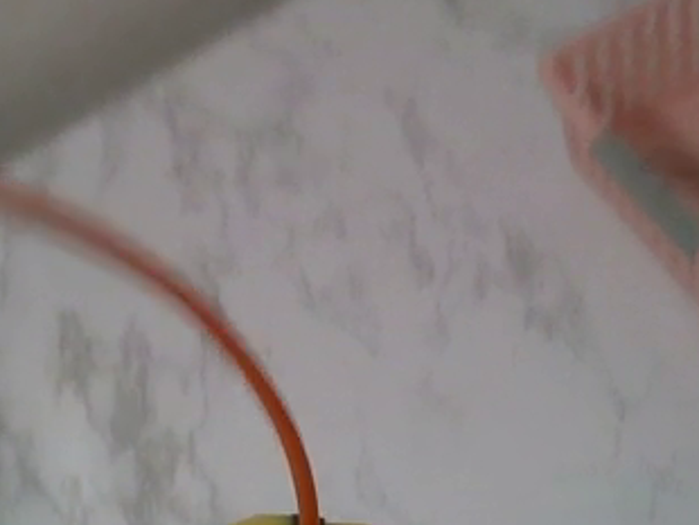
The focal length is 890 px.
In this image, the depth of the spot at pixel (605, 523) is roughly 418 millimetres.
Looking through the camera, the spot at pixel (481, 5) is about 629 millimetres away.
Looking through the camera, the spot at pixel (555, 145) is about 544 millimetres away.
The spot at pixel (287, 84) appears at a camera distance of 637 millimetres.
